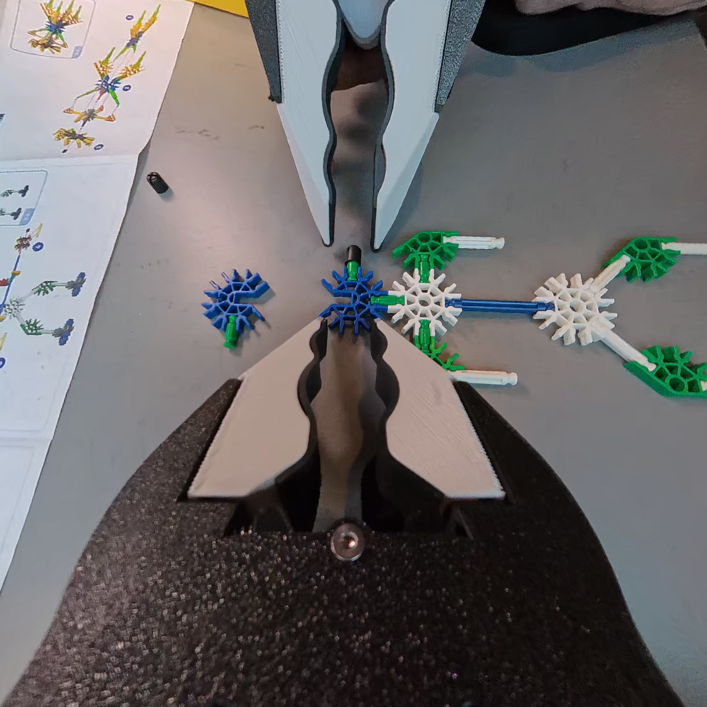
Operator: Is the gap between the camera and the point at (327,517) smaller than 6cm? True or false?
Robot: false
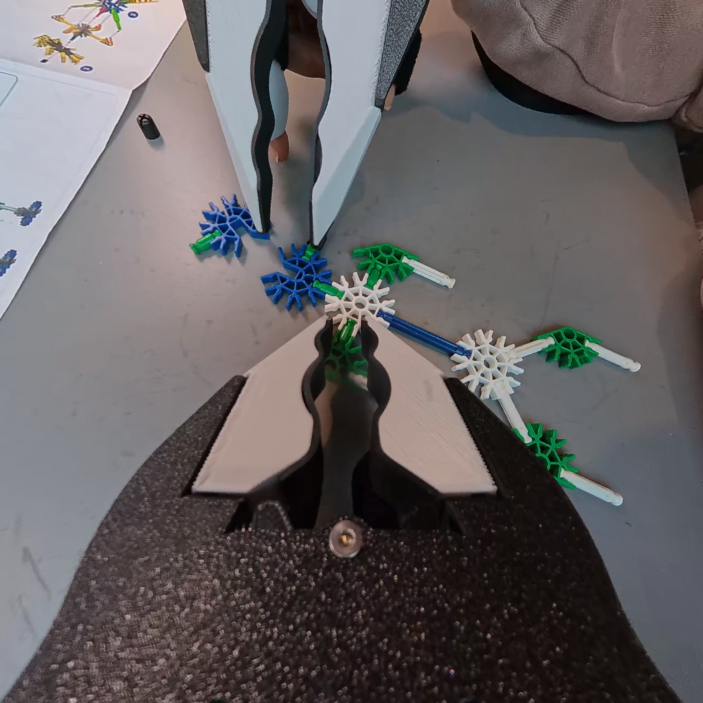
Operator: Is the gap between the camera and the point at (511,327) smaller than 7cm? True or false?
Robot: false
